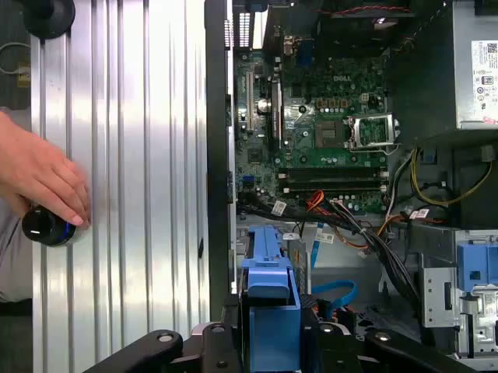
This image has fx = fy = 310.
Q1. Before I do anything, I need to know how wide the black knob is.
A1. 4.5 cm

Q2. Measure longest side of the black knob.
A2. 6.4 cm

